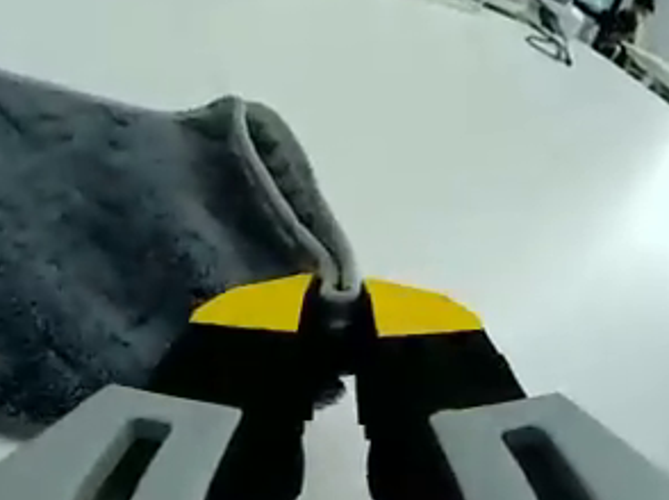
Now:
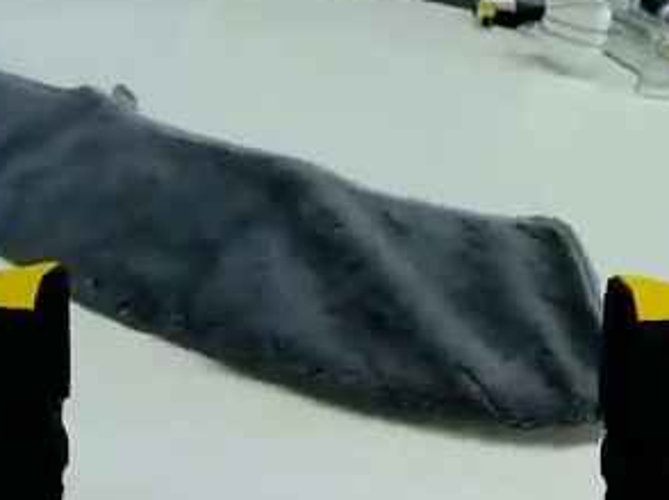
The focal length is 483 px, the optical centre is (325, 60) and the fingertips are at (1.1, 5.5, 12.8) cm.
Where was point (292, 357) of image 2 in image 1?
out of view
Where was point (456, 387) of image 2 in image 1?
[41, 378]
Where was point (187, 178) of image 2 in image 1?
out of view
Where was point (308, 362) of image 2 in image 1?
out of view
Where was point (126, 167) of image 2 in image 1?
out of view
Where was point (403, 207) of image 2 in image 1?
[26, 93]
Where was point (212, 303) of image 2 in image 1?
out of view
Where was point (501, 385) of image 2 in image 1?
[128, 366]
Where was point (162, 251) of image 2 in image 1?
out of view
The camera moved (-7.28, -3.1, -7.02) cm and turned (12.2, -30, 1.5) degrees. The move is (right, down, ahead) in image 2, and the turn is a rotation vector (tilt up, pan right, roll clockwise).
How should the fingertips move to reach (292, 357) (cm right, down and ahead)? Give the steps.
Same point in image 1: out of view, so can't triangulate
Estimated depth ≈ 17.0 cm
Right of the camera ≈ -1.3 cm
Down from the camera ≈ 12.2 cm
Offset = (right, down, depth) − fingertips = (-1.3, 12.2, 17.0) − (1.1, 5.5, 12.8) = (-2.4, 6.7, 4.2) cm
Would the fingertips close on that exact spot? no
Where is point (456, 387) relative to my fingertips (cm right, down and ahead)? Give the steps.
Same point in image 1: (41, 378)
Lens distortion: too large to triangulate
Estimated depth ≈ 15.9 cm
Right of the camera ≈ 5.4 cm
Down from the camera ≈ 13.4 cm
Offset = (right, down, depth) − fingertips = (5.4, 13.4, 15.9) − (1.1, 5.5, 12.8) = (4.3, 7.9, 3.1) cm
Would the fingertips close on that exact spot? no
